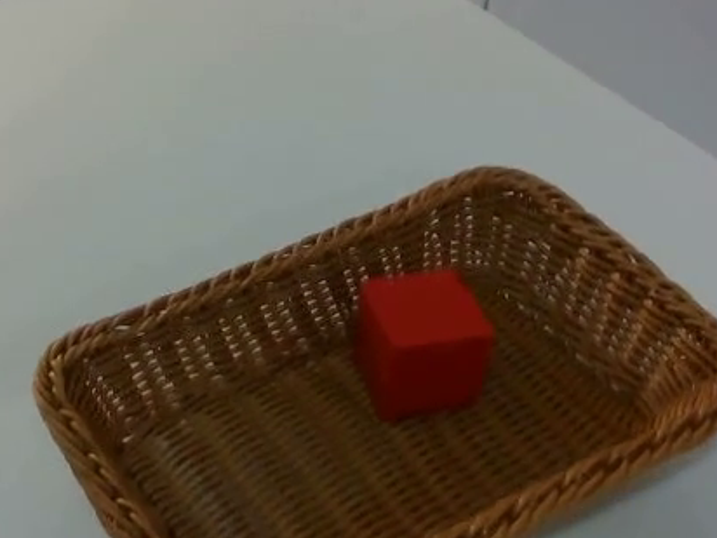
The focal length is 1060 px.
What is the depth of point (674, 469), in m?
0.520
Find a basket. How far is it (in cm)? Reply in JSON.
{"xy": [288, 521], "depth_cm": 48.3}
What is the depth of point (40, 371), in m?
0.469
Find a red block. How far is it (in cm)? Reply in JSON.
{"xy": [427, 336], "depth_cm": 48.0}
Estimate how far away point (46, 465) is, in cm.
51.8
